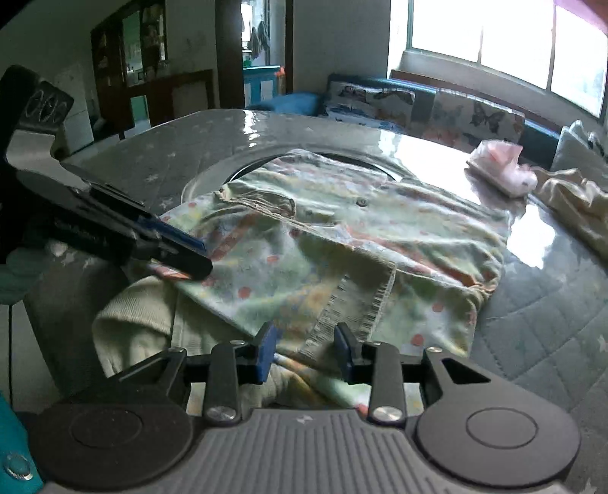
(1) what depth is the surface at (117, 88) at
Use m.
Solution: Around 2.773 m
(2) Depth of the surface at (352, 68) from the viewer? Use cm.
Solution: Around 170.8 cm
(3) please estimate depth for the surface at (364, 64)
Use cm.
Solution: Around 165.9 cm
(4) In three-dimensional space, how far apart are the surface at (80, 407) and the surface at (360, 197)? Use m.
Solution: Around 0.321 m
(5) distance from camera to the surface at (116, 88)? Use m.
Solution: Around 2.785 m
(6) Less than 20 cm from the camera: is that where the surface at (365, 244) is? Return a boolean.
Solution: False
